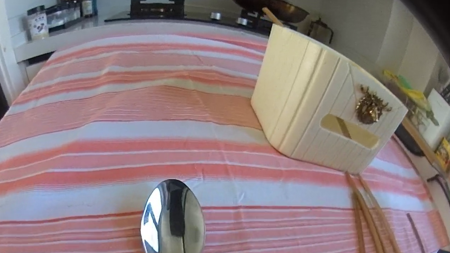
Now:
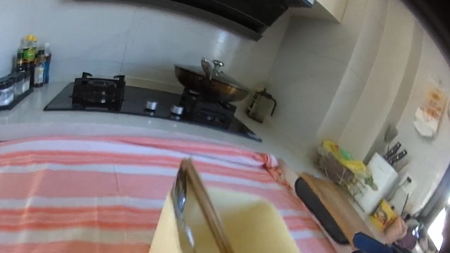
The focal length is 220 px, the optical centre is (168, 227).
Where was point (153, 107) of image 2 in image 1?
[218, 17]
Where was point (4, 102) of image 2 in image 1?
[58, 23]
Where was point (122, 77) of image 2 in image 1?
[178, 0]
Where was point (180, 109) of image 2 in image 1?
[244, 20]
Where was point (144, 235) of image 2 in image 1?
[241, 90]
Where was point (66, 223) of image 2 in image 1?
[153, 78]
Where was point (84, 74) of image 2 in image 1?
[137, 0]
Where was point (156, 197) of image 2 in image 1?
[243, 71]
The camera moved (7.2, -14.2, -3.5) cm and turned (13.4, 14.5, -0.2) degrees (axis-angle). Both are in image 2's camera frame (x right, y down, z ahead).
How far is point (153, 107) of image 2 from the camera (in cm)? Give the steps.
Same point in image 1: (218, 17)
Lens distortion: too large to triangulate
Depth by eye: about 60.9 cm
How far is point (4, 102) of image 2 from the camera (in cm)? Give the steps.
Same point in image 1: (58, 23)
Lens distortion: too large to triangulate
Depth by eye: about 44.9 cm
